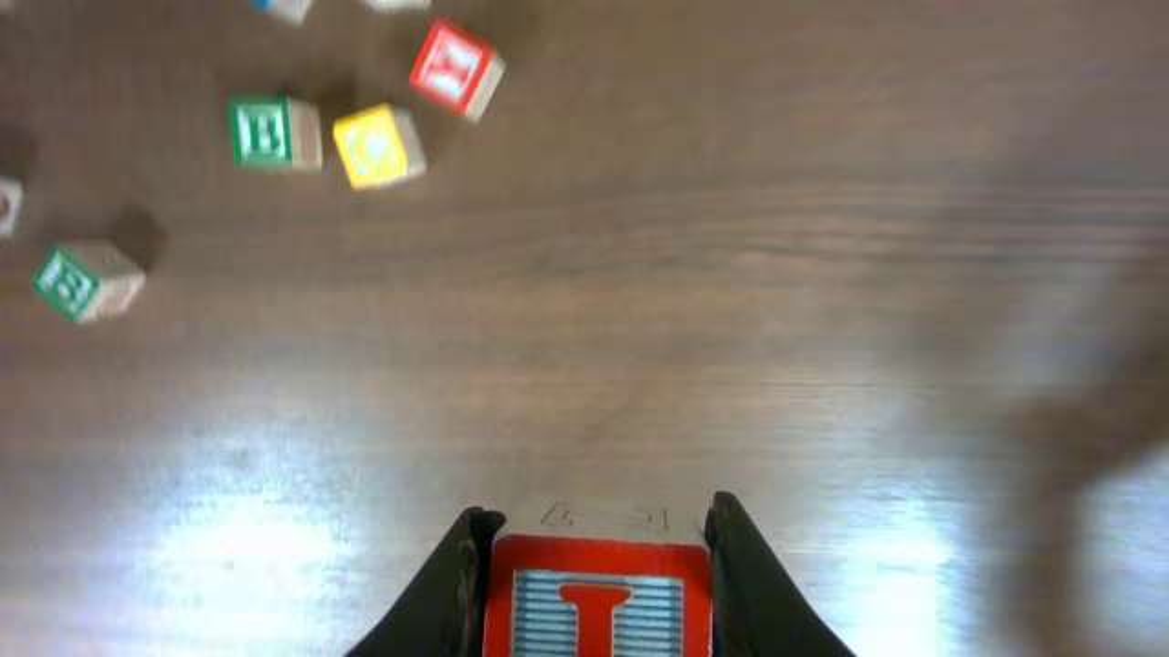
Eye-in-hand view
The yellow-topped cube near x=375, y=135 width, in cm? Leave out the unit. 3.7
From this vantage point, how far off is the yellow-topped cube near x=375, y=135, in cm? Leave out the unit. 28.2
